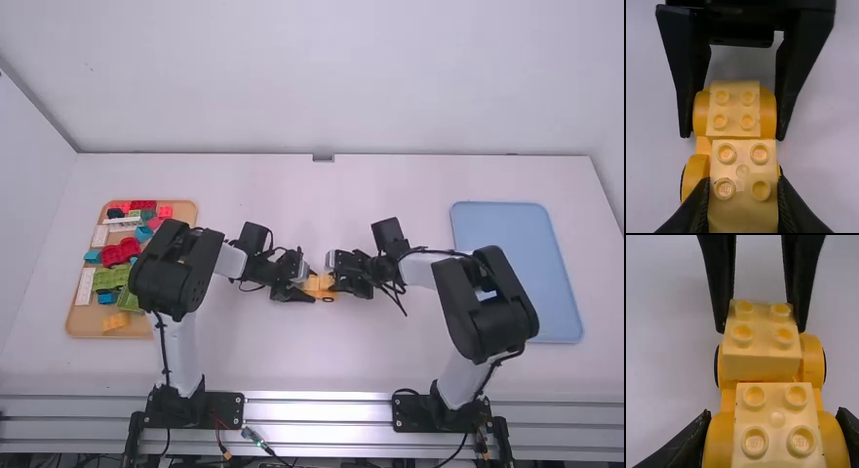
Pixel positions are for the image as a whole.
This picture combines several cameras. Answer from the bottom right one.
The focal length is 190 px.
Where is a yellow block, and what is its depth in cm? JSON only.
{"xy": [760, 366], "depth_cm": 8.1}
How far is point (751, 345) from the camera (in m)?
0.079
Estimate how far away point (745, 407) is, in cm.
7.2
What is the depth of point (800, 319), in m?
0.089
